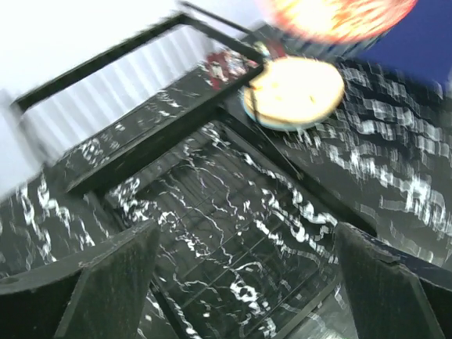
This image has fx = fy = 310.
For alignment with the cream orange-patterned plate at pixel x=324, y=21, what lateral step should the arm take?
6.4 cm to the right
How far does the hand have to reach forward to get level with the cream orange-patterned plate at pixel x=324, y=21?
Around 20.1 cm
